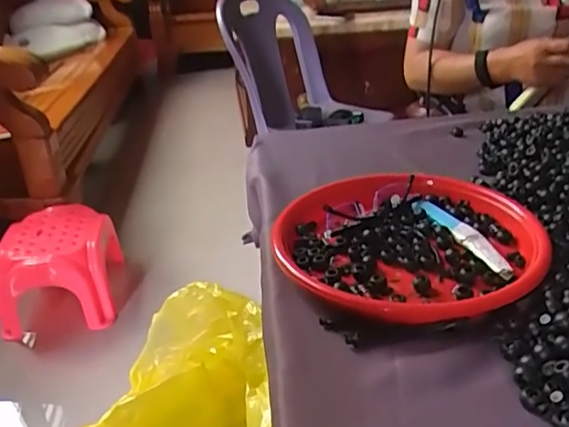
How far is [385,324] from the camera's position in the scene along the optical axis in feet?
1.530

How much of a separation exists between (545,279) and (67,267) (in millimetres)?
1018

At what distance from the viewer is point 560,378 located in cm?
39.4

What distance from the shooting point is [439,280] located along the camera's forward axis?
51.8cm

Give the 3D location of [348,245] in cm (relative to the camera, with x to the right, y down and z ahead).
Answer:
(6.4, 3.2, 56.9)

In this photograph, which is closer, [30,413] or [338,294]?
[338,294]

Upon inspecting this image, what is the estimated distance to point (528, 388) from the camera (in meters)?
0.395

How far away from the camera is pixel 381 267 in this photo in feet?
1.775

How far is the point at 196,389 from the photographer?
56.1cm

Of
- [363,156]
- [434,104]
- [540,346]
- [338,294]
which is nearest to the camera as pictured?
[540,346]

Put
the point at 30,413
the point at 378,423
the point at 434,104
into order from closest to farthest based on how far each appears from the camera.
1. the point at 378,423
2. the point at 434,104
3. the point at 30,413

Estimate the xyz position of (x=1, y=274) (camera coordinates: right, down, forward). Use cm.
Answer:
(-65.7, 14.1, 131.0)

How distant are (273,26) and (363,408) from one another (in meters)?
1.955

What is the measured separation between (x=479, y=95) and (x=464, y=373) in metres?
0.950

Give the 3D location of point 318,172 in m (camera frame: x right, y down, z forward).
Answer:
(0.059, -0.070, 0.971)

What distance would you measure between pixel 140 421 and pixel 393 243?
0.299 metres

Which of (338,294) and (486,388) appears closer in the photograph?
(486,388)

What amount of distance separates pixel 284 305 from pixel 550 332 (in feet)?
0.709

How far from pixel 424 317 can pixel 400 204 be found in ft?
0.685

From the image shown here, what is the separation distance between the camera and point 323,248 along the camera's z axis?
1.884 feet

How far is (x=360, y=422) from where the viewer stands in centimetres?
38.6

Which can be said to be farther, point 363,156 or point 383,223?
point 363,156

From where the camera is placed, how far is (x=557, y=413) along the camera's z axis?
1.227 ft
